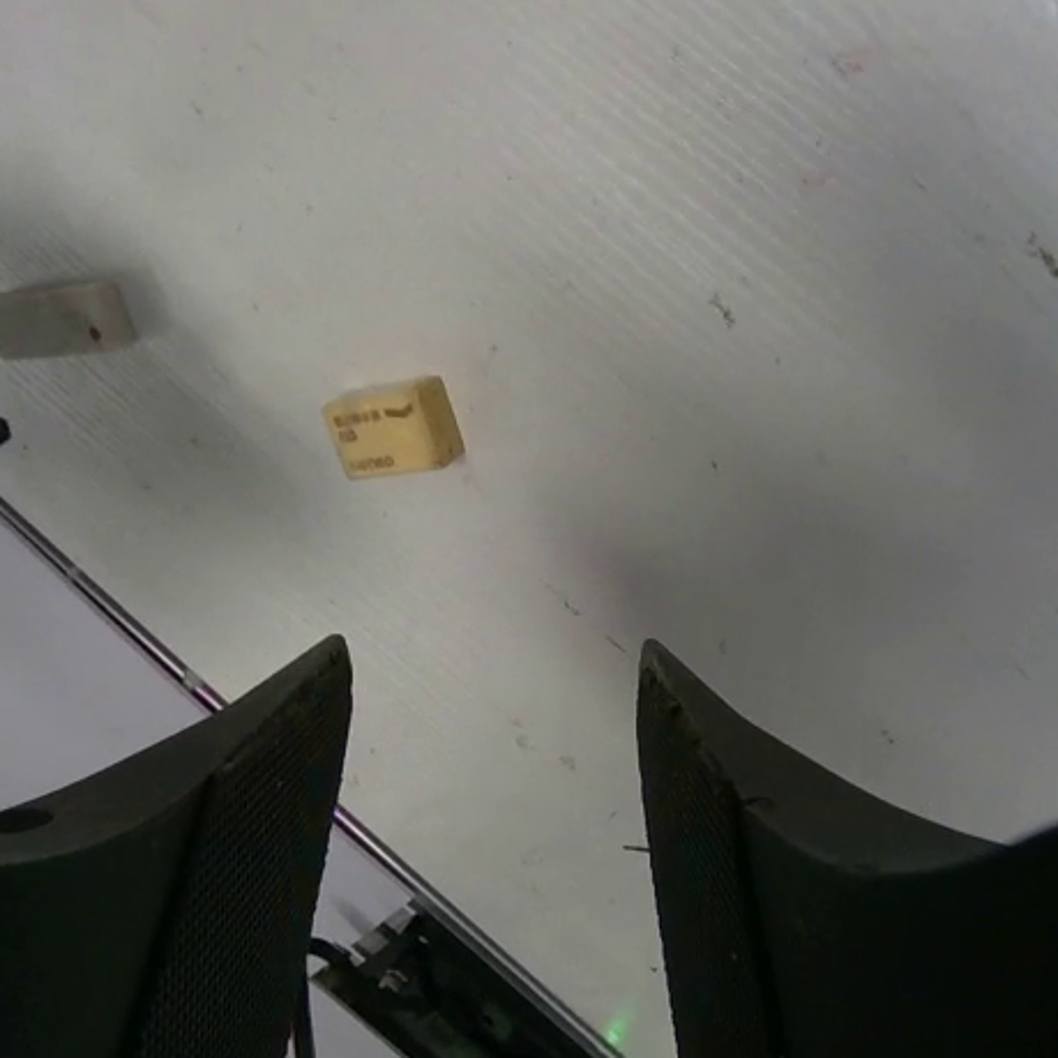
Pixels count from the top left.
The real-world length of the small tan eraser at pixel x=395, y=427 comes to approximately 1.3 inches.
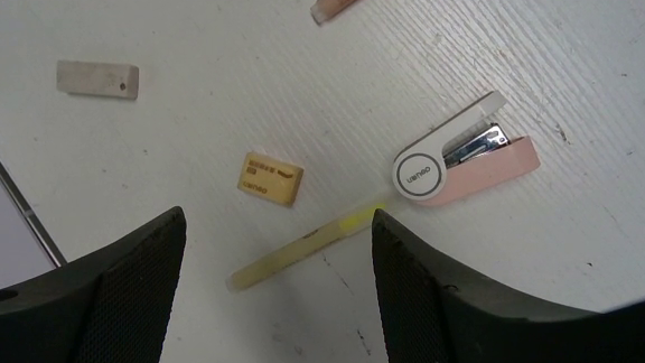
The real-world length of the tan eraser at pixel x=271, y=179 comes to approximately 1.4 inches.
